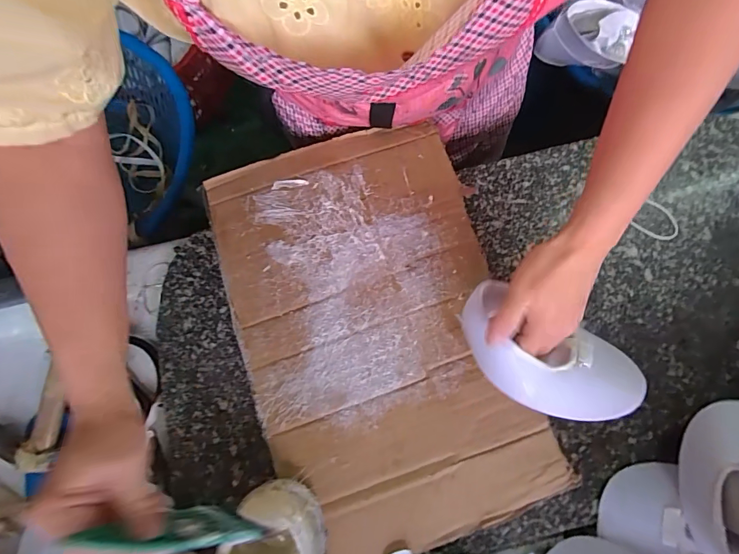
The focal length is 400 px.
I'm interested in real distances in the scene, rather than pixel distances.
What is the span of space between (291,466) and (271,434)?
36 mm

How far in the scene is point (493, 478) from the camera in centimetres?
36.4

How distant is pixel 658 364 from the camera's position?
1.256 feet

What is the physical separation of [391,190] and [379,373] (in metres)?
0.201

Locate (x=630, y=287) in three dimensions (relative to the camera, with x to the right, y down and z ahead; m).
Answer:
(0.280, 0.012, 0.403)

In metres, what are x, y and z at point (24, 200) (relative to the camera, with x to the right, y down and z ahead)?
(-0.220, -0.049, 0.272)

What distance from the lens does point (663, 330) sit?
389 mm

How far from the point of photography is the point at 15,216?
10.71 inches

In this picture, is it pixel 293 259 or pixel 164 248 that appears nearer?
pixel 293 259

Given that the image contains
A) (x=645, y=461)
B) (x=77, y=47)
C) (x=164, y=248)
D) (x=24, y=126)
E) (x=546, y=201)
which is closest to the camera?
(x=77, y=47)

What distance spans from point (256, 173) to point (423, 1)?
11.87 inches

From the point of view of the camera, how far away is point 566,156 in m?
0.445

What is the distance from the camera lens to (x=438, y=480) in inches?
14.42

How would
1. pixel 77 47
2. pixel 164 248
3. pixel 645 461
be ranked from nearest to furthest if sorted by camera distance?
pixel 77 47 < pixel 645 461 < pixel 164 248

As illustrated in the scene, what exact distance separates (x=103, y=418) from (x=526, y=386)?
0.304m

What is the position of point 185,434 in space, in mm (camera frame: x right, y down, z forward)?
(-183, 159, 412)

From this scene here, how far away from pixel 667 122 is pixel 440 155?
0.243 metres

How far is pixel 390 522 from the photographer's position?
36.2 centimetres

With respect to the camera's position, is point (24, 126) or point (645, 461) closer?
point (24, 126)

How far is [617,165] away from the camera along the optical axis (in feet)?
0.867

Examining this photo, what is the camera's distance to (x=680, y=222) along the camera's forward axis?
413 millimetres

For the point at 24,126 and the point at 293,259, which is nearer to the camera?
the point at 24,126

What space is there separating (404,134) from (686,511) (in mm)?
465
